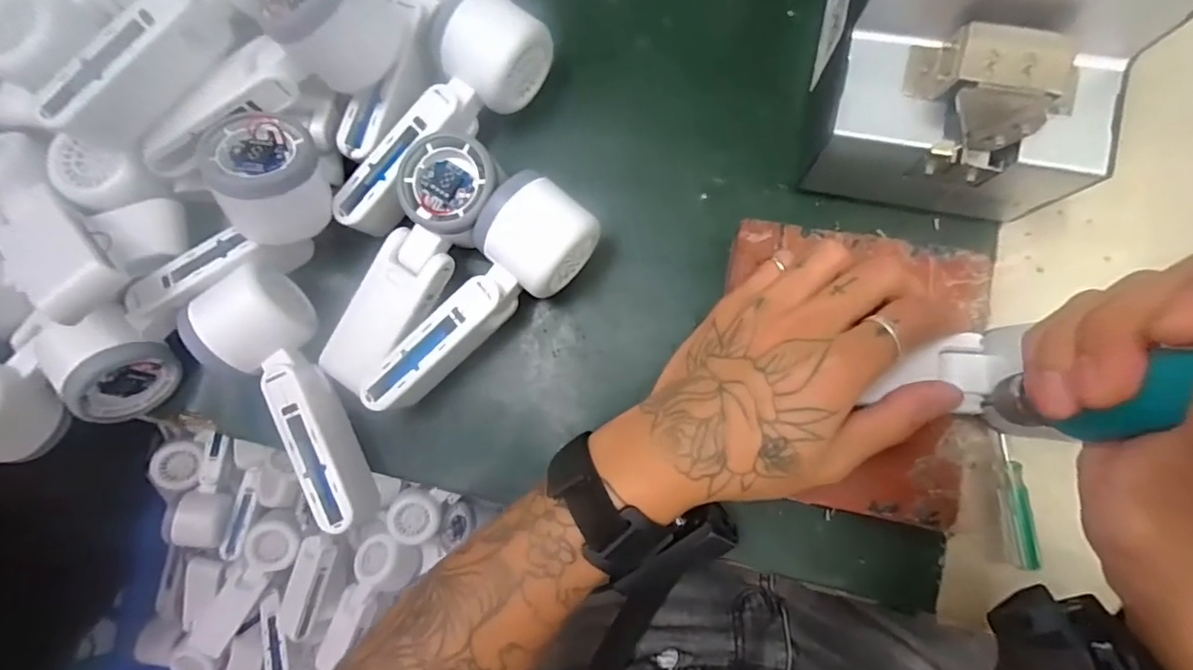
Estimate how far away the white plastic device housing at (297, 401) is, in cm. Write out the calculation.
Endpoints: (213, 285), (377, 509)
Actual span ≈ 16.4 cm
Apparent span = √((377 − 213)² + (509 − 285)²) = 278 px
Focal length ≈ 570 px
Depth = focal length × actual span ÷ apparent span = 570 × 16.4 ÷ 278 = 33.6 cm
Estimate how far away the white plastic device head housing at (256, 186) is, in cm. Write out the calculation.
Endpoints: (202, 178), (326, 179)
Actual span ≈ 7.1 cm
Apparent span = √((326 − 202)² + (179 − 178)²) = 124 px
Depth = focal length × actual span ÷ apparent span = 570 × 7.1 ÷ 124 = 32.6 cm
